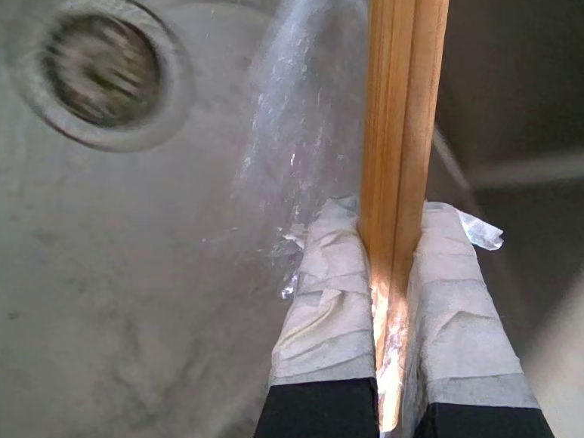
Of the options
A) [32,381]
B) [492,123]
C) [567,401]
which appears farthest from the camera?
[492,123]

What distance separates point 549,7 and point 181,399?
406 mm

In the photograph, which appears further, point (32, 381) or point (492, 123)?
point (492, 123)

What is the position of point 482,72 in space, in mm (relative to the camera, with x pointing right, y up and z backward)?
(172, 131, -430)

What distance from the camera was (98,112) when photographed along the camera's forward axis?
37.4cm

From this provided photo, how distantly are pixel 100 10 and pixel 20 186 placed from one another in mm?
140

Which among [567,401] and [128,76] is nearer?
[567,401]

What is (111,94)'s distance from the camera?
1.239 ft

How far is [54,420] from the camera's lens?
1.139ft

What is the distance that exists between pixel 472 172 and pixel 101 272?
368 millimetres

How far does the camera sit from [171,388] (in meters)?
0.38

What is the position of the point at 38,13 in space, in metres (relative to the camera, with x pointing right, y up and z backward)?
(-0.173, 0.142, -0.360)

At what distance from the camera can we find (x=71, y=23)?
1.209 feet

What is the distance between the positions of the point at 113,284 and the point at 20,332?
0.07 m

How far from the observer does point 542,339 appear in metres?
0.28

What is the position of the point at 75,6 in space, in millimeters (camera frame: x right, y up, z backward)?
(-153, 151, -370)

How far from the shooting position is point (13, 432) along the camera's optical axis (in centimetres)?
33.7

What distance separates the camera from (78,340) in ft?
1.17

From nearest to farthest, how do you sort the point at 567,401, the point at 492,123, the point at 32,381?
1. the point at 567,401
2. the point at 32,381
3. the point at 492,123

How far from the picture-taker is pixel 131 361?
371mm

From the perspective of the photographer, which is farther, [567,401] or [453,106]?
[453,106]

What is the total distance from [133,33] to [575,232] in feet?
1.20

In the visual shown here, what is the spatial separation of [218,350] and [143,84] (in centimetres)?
21.5
